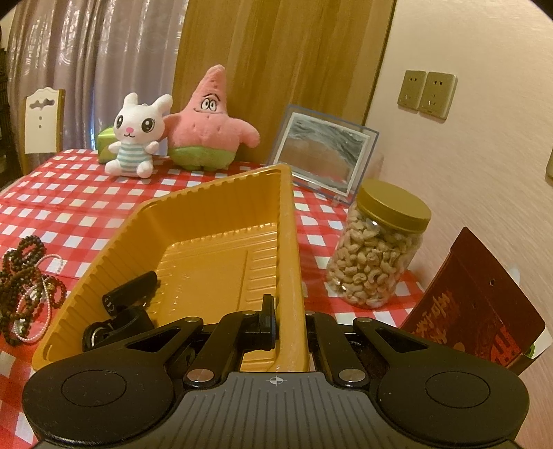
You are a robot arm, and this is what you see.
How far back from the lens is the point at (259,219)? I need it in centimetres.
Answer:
28.6 centimetres
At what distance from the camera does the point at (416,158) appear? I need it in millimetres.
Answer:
403 millimetres
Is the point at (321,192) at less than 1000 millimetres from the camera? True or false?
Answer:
true
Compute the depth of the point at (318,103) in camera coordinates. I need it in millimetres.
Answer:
569 millimetres
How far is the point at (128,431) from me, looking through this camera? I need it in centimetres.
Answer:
3.3 centimetres
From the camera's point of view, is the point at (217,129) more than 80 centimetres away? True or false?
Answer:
false
